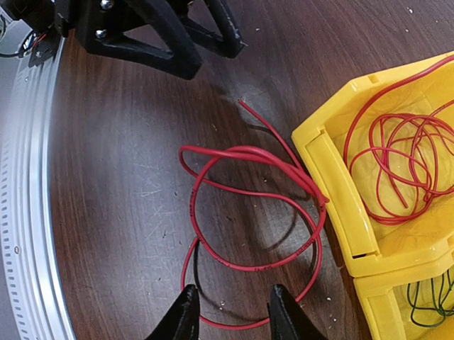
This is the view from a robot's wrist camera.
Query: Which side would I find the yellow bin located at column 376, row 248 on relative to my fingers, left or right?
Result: right
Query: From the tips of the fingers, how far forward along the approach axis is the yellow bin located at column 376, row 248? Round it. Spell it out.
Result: four centimetres
